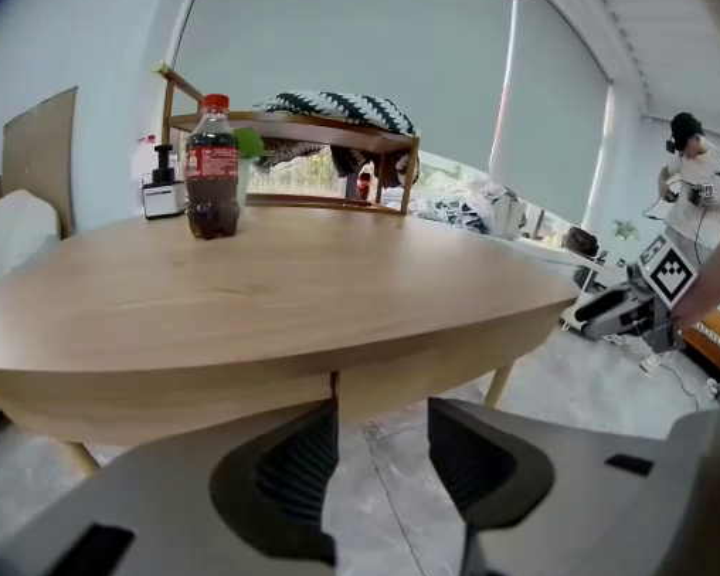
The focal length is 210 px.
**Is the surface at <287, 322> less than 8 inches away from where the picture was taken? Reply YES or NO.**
YES.

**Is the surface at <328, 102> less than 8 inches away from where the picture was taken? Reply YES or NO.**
NO.

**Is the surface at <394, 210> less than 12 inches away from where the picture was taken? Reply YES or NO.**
NO.

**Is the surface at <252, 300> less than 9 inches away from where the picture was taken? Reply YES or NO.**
YES.

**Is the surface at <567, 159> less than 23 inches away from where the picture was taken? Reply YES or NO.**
NO.

